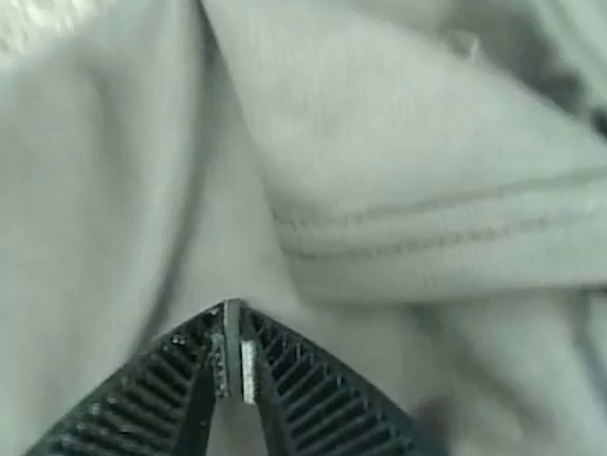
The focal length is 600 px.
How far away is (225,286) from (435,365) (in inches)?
2.33

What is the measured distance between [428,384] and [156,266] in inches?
3.07

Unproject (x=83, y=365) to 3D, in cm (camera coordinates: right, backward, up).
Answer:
(-5.7, -15.3, -3.6)

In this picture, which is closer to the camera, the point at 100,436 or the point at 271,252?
the point at 100,436

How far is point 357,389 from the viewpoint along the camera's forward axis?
113mm

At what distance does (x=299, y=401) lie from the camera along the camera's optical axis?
0.366 feet

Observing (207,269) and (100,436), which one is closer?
(100,436)

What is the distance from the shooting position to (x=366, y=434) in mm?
103

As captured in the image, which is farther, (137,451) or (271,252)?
(271,252)

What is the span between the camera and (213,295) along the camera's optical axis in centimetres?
15.7

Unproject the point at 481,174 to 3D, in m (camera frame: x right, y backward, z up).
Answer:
(0.040, -0.136, 0.012)

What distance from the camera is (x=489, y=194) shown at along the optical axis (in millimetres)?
137

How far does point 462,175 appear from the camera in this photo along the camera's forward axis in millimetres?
137

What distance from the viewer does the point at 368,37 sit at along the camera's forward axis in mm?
136

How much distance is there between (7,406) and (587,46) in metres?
0.165

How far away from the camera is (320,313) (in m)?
0.157

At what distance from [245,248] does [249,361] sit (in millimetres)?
33

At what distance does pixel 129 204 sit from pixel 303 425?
7.4 centimetres

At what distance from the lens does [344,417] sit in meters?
0.107

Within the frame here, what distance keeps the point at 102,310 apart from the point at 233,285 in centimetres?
3.4

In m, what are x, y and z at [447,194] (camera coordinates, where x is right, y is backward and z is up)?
(0.033, -0.137, 0.008)
